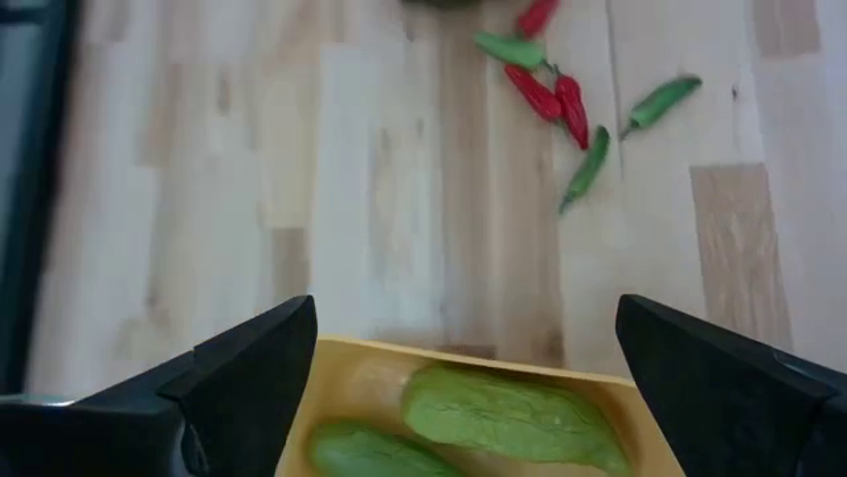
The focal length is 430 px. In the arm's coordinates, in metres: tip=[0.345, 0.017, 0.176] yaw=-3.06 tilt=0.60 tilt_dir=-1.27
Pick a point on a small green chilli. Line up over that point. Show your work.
Small green chilli: at (516, 52)
Spot straight below the gripper: (484, 333)
Error right in the image ≈ 0.029 m
Error up in the image ≈ 0.195 m
Image right, in the arm's axes = (cos(yaw), sin(yaw)) = (cos(-3.06), sin(-3.06)) = (-0.997, -0.082)
Image up, in the arm's axes = (-sin(yaw), cos(yaw)) = (0.082, -0.997)
Move = error right × image right + error up × image up = 0.029 × (-0.997, -0.082) + 0.195 × (0.082, -0.997) = (-0.013, -0.197) m
Target = tip + move = (0.345, 0.017) + (-0.013, -0.197) = (0.332, -0.180) m
Distance to move = √((-0.013)² + (-0.197)²) = 0.197 m
Lined up already (within 0.02 m)? 0.197 ≥ 0.02, so no
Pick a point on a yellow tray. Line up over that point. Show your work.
Yellow tray: at (360, 372)
Spot straight below the gripper: (484, 333)
Error right in the image ≈ -0.082 m
Error up in the image ≈ -0.025 m
Image right, in the arm's axes = (cos(yaw), sin(yaw)) = (cos(-3.06), sin(-3.06)) = (-0.997, -0.082)
Image up, in the arm's axes = (-sin(yaw), cos(yaw)) = (0.082, -0.997)
Move = error right × image right + error up × image up = -0.082 × (-0.997, -0.082) + (-0.025) × (0.082, -0.997) = (0.080, 0.032) m
Target = tip + move = (0.345, 0.017) + (0.080, 0.032) = (0.425, 0.049) m
Distance to move = √(0.080² + 0.032²) = 0.086 m
Lined up already (within 0.02 m)? 0.086 ≥ 0.02, so no
